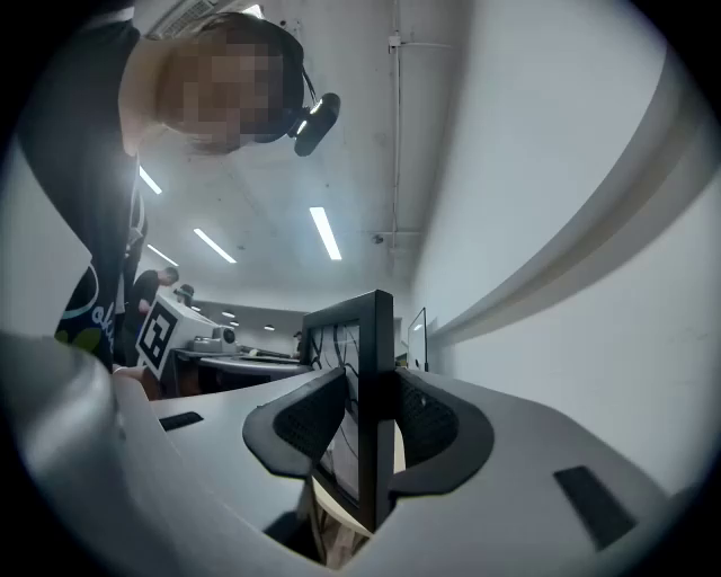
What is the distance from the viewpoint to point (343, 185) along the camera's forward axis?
209.2 centimetres

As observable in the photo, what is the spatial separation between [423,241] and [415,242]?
0.910ft

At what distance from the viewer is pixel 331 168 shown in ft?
6.241

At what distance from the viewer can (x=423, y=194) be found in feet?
6.291

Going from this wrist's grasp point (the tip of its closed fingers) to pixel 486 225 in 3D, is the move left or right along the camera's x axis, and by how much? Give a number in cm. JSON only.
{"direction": "right", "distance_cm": 67.3}

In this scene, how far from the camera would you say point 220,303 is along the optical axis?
14.012 ft

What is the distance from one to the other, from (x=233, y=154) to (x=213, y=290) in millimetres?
4467

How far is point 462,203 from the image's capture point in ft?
3.448

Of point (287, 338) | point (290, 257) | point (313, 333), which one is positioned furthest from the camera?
point (287, 338)

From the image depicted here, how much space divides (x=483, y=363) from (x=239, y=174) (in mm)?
3640

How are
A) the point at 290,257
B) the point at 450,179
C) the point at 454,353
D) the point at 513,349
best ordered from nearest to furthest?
the point at 513,349 < the point at 450,179 < the point at 454,353 < the point at 290,257

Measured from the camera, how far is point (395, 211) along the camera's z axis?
212.5cm

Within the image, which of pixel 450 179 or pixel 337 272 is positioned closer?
pixel 450 179

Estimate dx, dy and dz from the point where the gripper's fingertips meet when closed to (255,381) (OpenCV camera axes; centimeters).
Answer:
(-8.1, 2.5, 0.8)

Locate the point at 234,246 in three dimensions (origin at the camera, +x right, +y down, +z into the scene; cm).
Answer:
(-308.1, -96.8, 347.2)

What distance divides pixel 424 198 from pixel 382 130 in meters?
0.960

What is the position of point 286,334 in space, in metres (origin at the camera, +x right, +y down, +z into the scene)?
(-2.358, 1.478, 4.899)

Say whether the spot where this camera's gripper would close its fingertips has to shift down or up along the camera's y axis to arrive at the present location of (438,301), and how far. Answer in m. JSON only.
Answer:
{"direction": "down", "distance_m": 0.097}

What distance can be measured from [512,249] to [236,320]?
23.578ft

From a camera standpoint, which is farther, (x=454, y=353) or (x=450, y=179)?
(x=454, y=353)

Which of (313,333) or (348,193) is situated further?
(348,193)

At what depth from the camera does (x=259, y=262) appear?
12.874 feet

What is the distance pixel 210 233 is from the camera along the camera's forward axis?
3157 millimetres

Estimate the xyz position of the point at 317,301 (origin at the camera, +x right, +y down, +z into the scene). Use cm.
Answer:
(-106.0, 34.8, 384.6)

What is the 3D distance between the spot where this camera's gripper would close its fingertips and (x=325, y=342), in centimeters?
3.4

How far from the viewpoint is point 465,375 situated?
3.792ft

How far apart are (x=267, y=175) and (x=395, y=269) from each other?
280.5cm
